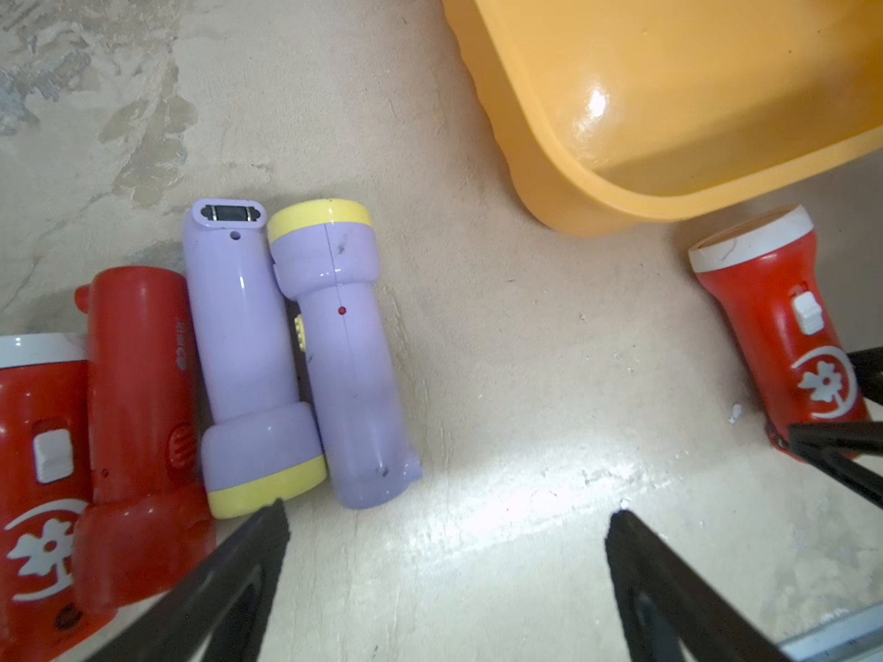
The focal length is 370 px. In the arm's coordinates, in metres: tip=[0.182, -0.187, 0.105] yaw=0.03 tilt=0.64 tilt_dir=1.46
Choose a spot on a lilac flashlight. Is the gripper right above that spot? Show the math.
Lilac flashlight: pixel (320, 233)
Spot straight below the gripper: (433, 461)
Offset right in the picture ≈ -0.046 m
Offset up in the picture ≈ 0.091 m
Picture right, in the arm's axes = (cos(yaw), sin(yaw)) = (cos(0.03), sin(0.03)) = (1.000, 0.030)
Picture up, in the arm's axes = (-sin(yaw), cos(yaw)) = (-0.030, 1.000)
Move = offset right × picture right + offset up × picture up = -0.046 × (1.000, 0.030) + 0.091 × (-0.030, 1.000) = (-0.049, 0.090) m
Goal = tip + move = (0.182, -0.187) + (-0.049, 0.090) = (0.133, -0.097) m
Length of the move = √((-0.049)² + 0.090²) = 0.102 m
Lined up (within 0.02 m)? 0.102 ≥ 0.02, so no
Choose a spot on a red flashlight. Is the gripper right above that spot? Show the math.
Red flashlight: pixel (144, 532)
Spot straight below the gripper: (433, 461)
Offset right in the picture ≈ -0.108 m
Offset up in the picture ≈ -0.015 m
Picture right, in the arm's axes = (cos(yaw), sin(yaw)) = (cos(0.03), sin(0.03)) = (1.000, 0.030)
Picture up, in the arm's axes = (-sin(yaw), cos(yaw)) = (-0.030, 1.000)
Move = offset right × picture right + offset up × picture up = -0.108 × (1.000, 0.030) + (-0.015) × (-0.030, 1.000) = (-0.108, -0.018) m
Goal = tip + move = (0.182, -0.187) + (-0.108, -0.018) = (0.074, -0.205) m
Length of the move = √((-0.108)² + (-0.018)²) = 0.109 m
Lined up (within 0.02 m)? 0.109 ≥ 0.02, so no
